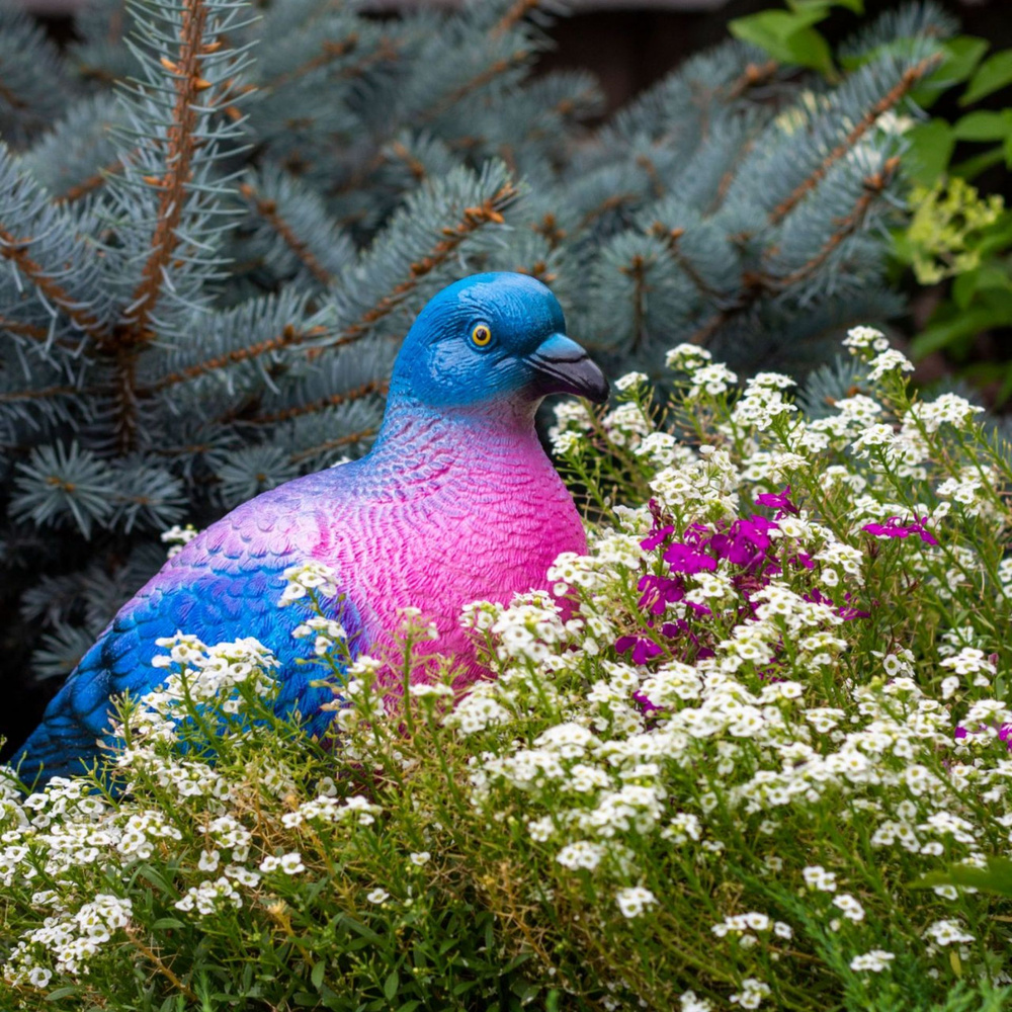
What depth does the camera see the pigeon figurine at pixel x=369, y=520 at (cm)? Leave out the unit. 67.9
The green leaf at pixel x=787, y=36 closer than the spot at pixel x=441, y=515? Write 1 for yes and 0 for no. 0
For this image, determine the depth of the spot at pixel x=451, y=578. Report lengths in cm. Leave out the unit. 66.4
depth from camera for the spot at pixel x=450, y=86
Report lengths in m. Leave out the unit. 1.099
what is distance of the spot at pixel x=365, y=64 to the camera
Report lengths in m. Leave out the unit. 1.129
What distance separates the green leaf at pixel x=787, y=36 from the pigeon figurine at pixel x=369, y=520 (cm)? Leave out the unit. 52.2
